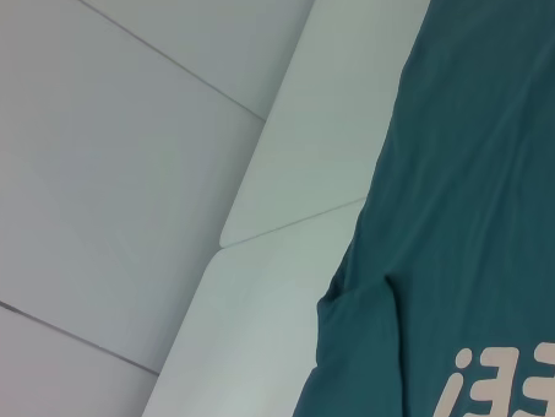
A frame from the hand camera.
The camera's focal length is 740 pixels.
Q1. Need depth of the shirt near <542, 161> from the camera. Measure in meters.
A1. 0.489 m

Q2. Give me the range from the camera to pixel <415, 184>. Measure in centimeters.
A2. 60.6 cm

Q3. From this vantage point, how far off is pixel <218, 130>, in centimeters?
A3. 102.4 cm

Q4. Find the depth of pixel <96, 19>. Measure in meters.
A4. 0.964 m

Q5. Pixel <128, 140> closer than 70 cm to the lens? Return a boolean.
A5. false

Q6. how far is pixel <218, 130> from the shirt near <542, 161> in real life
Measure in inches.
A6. 23.5 in

